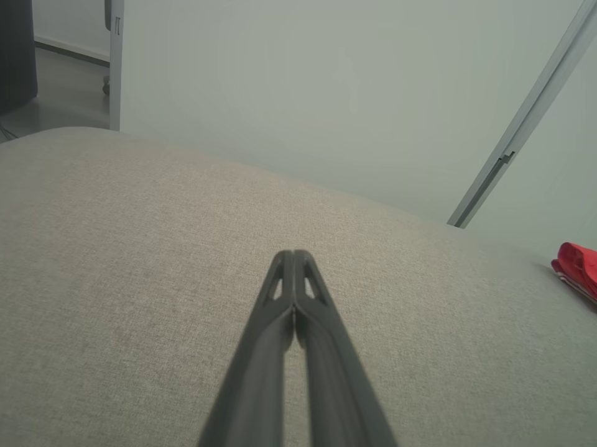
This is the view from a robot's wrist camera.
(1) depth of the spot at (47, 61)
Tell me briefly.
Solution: About 2312 millimetres.
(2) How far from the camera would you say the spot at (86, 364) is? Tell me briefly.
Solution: Depth: 183 millimetres.
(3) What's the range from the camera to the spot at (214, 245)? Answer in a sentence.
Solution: It's roughly 303 millimetres from the lens.
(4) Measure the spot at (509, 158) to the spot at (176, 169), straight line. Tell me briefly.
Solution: ~860 millimetres
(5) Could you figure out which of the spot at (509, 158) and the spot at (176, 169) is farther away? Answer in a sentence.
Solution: That would be the spot at (509, 158).
